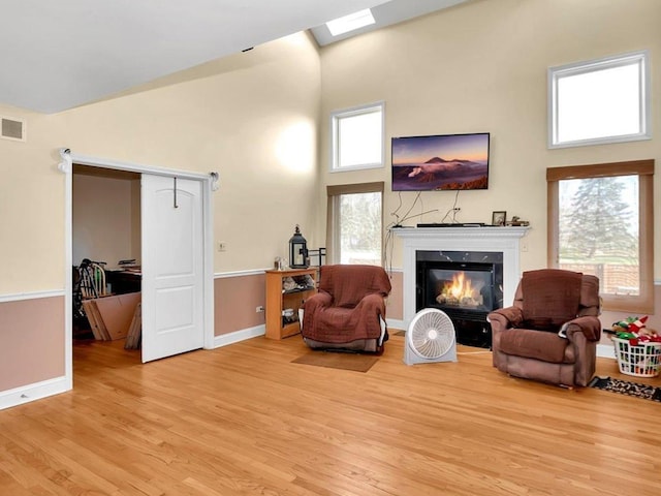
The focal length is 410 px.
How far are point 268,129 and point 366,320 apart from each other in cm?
291

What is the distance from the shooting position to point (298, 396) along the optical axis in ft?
10.9

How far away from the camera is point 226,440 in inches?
102

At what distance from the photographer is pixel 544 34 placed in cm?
475

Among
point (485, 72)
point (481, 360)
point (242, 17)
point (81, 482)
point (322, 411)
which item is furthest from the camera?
point (485, 72)

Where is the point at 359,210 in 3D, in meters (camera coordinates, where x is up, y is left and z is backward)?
(0.57, -0.44, -6.18)

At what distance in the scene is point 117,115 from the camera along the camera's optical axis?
3.86m

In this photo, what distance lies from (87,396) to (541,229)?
4856mm

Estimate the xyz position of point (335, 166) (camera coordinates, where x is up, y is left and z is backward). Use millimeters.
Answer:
(1266, -73, -6387)

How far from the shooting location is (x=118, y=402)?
3.18 m

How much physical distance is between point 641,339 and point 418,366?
2.02m

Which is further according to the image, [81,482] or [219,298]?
[219,298]

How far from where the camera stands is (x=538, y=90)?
189 inches

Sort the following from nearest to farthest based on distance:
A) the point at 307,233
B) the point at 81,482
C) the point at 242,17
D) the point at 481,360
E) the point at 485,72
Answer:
the point at 242,17 → the point at 81,482 → the point at 481,360 → the point at 485,72 → the point at 307,233

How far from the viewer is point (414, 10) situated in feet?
18.2

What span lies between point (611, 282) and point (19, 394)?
18.5 feet

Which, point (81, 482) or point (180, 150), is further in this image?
point (180, 150)

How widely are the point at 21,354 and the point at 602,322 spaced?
5.52m

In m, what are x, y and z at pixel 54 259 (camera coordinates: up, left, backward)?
(-0.10, 2.30, -3.41)

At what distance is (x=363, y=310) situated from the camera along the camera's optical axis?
14.6 ft

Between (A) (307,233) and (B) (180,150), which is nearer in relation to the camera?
(B) (180,150)

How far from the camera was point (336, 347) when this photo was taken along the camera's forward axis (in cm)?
455

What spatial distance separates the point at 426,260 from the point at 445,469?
3449 millimetres
